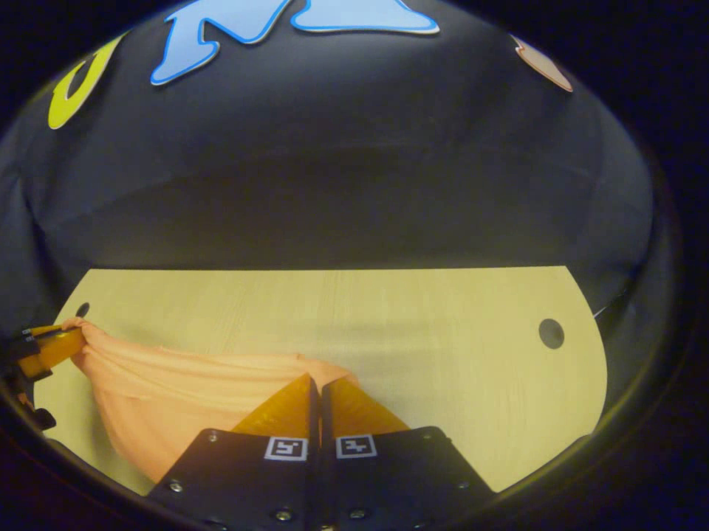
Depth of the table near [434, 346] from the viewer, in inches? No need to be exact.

10 inches

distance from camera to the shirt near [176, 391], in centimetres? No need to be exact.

18 centimetres

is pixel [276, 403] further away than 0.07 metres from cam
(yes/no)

yes

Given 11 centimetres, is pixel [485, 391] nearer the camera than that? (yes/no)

no

